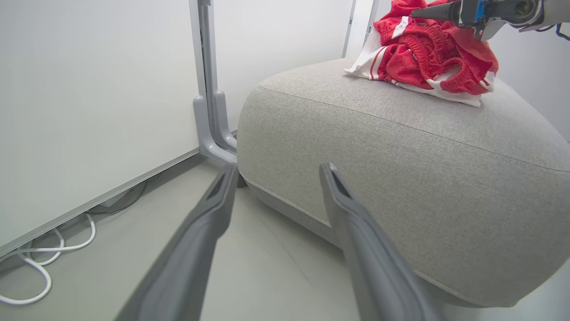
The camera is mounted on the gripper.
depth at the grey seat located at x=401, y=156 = 29.9 cm
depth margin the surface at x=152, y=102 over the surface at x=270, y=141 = 10.4 cm
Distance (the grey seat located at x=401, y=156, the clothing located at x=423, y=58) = 16.5 cm
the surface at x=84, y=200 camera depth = 47.0 cm
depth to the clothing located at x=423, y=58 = 33.2 cm
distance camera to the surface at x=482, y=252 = 27.2 cm
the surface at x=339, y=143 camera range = 34.3 cm
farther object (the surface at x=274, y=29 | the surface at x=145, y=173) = The surface at x=274, y=29
